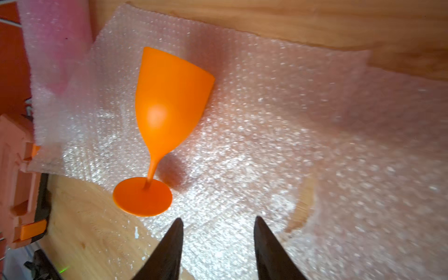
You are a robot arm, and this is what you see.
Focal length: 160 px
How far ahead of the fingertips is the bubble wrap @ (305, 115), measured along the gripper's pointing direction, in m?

~0.100 m

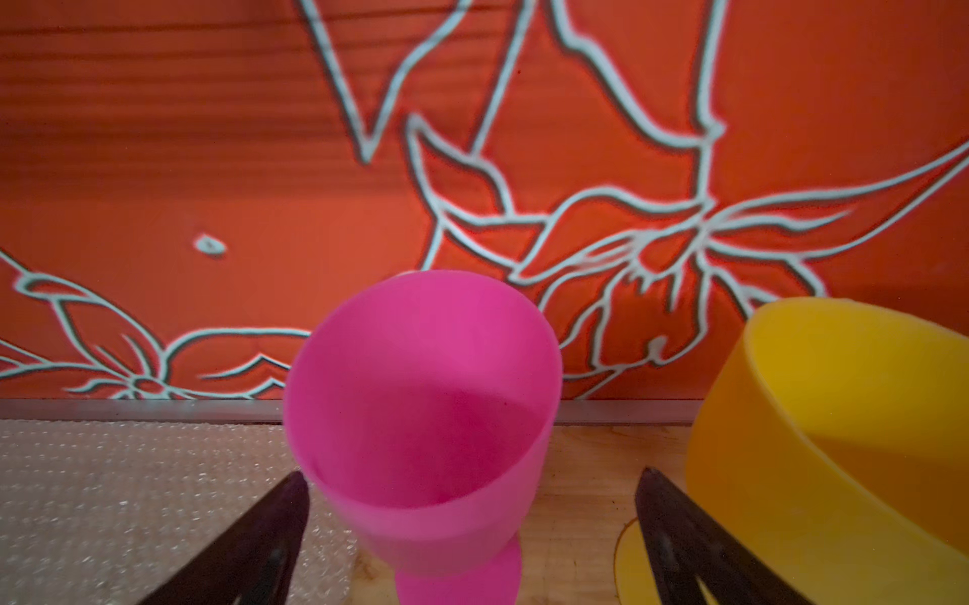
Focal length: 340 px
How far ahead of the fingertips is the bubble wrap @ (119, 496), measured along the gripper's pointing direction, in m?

~0.089 m

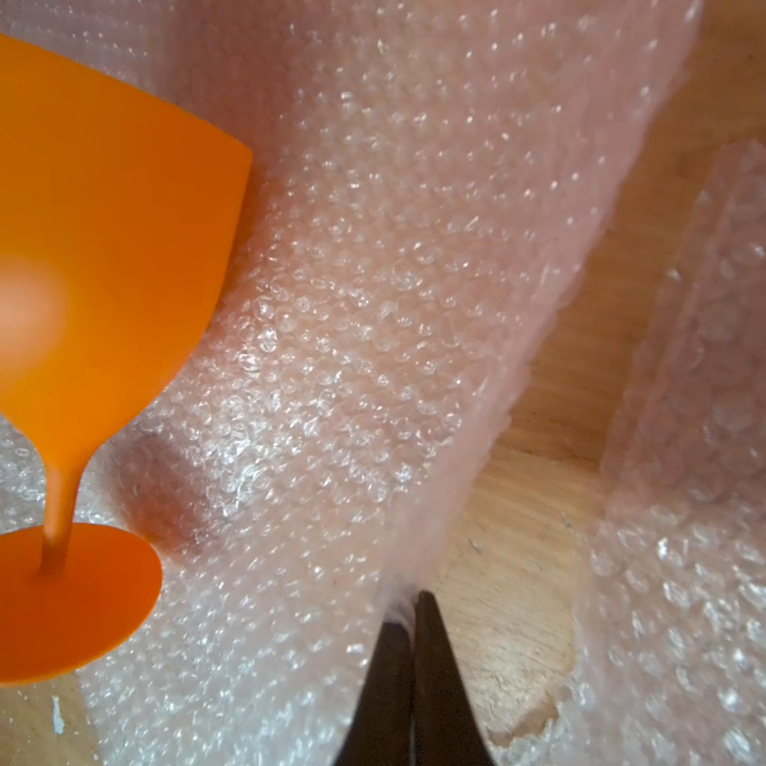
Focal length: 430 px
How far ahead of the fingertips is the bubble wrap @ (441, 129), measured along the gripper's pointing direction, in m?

~0.086 m

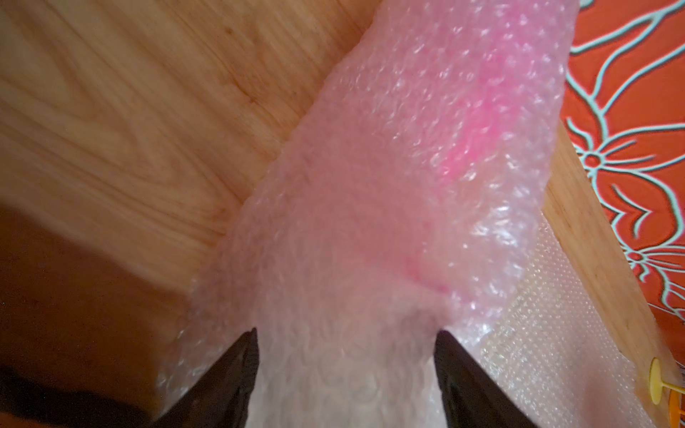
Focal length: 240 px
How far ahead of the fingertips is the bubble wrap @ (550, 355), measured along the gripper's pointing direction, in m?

~0.100 m

